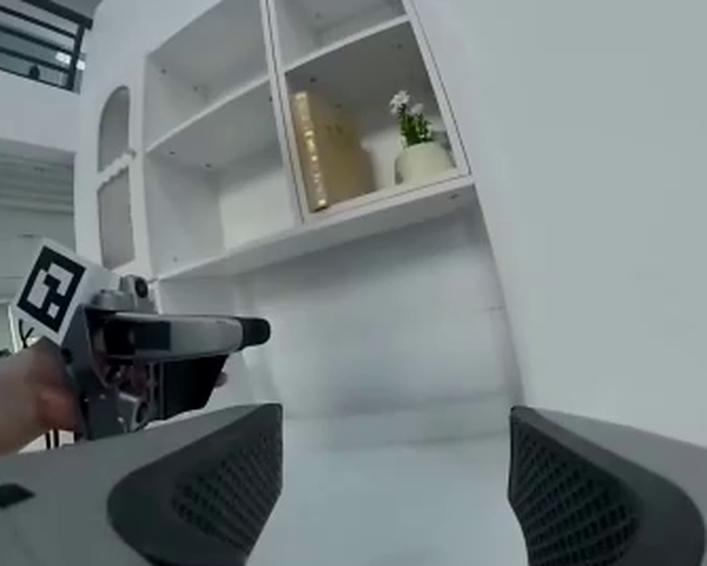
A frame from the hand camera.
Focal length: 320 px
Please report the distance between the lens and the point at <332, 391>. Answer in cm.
84.4
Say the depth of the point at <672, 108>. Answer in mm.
424
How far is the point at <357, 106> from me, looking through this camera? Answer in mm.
710
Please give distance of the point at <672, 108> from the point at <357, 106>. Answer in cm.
73.2
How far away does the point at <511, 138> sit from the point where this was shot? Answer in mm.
455
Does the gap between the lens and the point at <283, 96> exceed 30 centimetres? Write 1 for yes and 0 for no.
1
